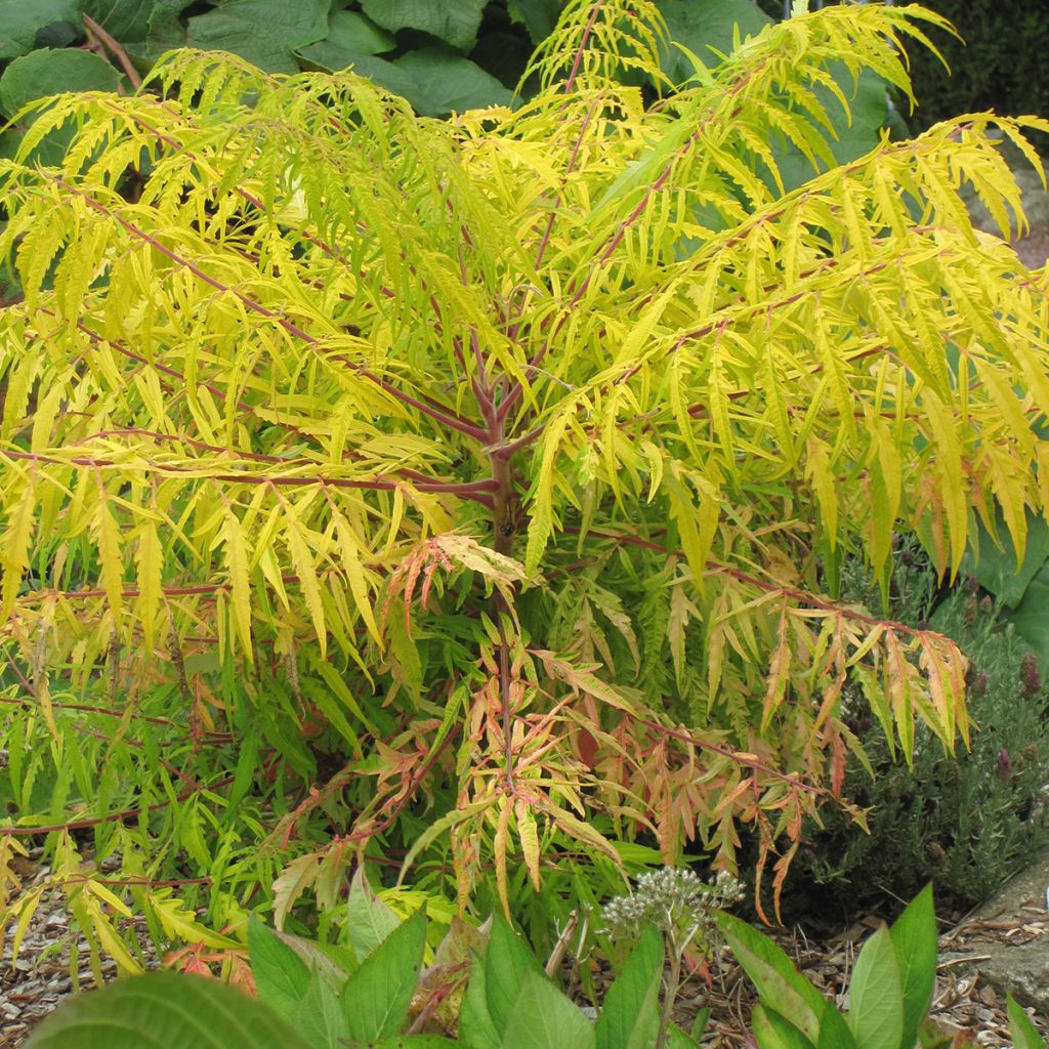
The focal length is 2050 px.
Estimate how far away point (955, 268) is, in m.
1.120
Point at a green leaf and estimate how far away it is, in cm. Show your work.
Pixel: (774, 975)
Edge pixels: (718, 912), (819, 1038)
Apparent size = √((819 - 718)² + (1038 - 912)²) = 161 px
Actual size ≈ 7.3 cm
Depth = focal length · actual size / apparent size = 2050 · 7.3 / 161 = 93.0 cm
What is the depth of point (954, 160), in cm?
115.1
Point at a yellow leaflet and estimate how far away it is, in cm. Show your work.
Pixel: (949, 475)
Edge pixels: (931, 391), (957, 572)
Apparent size = √((957 - 931)² + (572 - 391)²) = 183 px
Actual size ≈ 10.0 cm
Depth = focal length · actual size / apparent size = 2050 · 10.0 / 183 = 112.0 cm
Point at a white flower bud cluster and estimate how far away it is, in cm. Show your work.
Pixel: (670, 905)
Edge pixels: (602, 917), (743, 890)
Apparent size = √((743 - 602)² + (917 - 890)²) = 144 px
Actual size ≈ 7.5 cm
Depth = focal length · actual size / apparent size = 2050 · 7.5 / 144 = 106.8 cm
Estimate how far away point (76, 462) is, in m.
1.093
